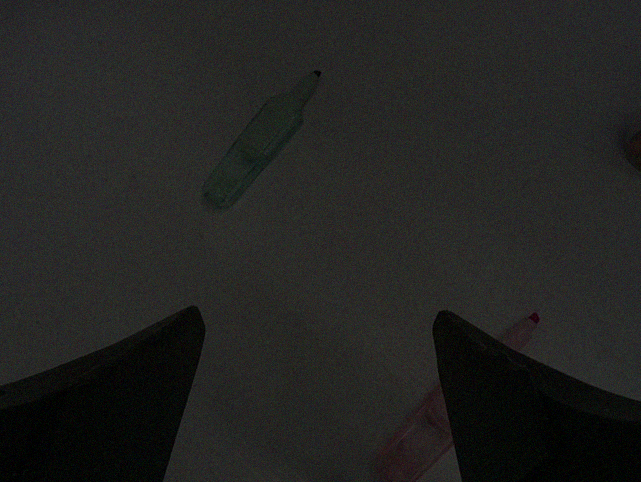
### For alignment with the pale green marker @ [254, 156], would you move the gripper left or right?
left

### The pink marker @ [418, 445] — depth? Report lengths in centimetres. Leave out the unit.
21.4

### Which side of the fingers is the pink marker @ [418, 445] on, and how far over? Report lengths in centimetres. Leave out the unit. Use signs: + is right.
+4.8

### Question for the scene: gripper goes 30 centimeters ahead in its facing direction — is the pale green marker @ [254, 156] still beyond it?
no

